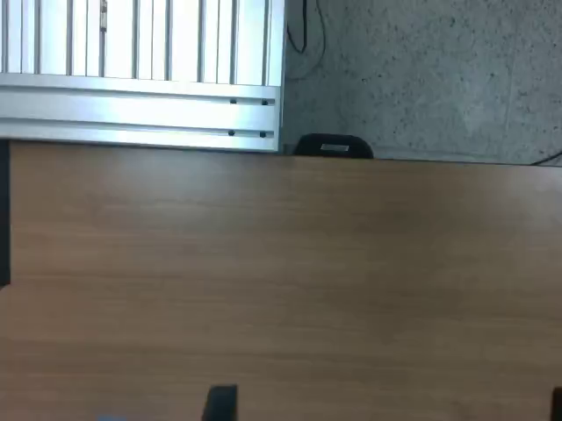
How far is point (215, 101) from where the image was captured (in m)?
0.496

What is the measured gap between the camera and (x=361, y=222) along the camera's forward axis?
56.6 centimetres

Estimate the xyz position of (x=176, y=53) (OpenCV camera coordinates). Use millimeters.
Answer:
(-94, -145, 494)

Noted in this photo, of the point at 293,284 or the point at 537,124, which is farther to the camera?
the point at 537,124

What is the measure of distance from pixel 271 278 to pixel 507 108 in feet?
3.189

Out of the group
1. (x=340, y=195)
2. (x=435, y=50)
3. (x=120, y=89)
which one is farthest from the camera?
(x=435, y=50)

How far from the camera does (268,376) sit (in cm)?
58.1

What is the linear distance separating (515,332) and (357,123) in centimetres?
80.7

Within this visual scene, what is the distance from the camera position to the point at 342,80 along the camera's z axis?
1.295 m

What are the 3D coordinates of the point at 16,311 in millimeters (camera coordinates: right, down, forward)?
(-280, 106, 576)

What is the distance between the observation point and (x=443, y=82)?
1296 millimetres

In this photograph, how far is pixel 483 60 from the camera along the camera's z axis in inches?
50.86

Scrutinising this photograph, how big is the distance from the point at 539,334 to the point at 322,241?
0.826 feet

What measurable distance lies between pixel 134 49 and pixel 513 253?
431 mm

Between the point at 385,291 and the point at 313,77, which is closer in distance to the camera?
the point at 385,291

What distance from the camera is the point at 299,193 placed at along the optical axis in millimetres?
564

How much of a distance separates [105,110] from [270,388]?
0.333 metres

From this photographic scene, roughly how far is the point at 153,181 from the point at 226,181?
7.6 cm

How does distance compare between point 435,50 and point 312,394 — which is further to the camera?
point 435,50

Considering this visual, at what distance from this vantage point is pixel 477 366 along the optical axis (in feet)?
1.907

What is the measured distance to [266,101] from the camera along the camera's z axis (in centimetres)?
49.8

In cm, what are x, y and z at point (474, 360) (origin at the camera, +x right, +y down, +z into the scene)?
(20.8, 15.9, 58.1)

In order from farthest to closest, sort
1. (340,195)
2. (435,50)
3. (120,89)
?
(435,50) → (340,195) → (120,89)
